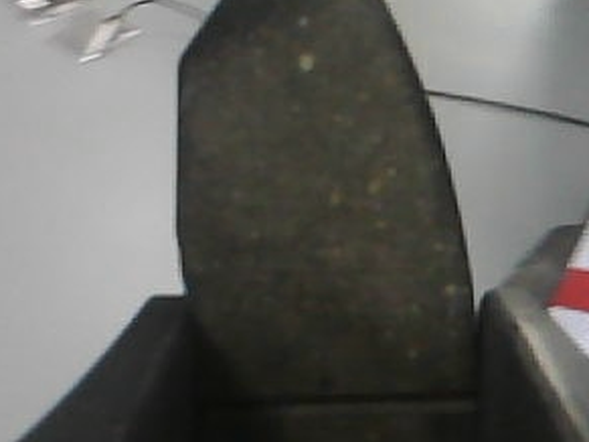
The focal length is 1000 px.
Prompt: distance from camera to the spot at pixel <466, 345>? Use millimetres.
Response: 121 mm

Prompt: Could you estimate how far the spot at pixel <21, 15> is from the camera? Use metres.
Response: 1.914 m

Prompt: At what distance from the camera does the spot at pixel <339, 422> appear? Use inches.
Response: 4.8 in

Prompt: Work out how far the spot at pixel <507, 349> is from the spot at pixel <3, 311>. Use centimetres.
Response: 136.5 cm

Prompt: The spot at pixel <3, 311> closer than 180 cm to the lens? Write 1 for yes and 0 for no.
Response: 1

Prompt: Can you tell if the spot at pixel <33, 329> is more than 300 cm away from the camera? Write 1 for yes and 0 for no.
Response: 0

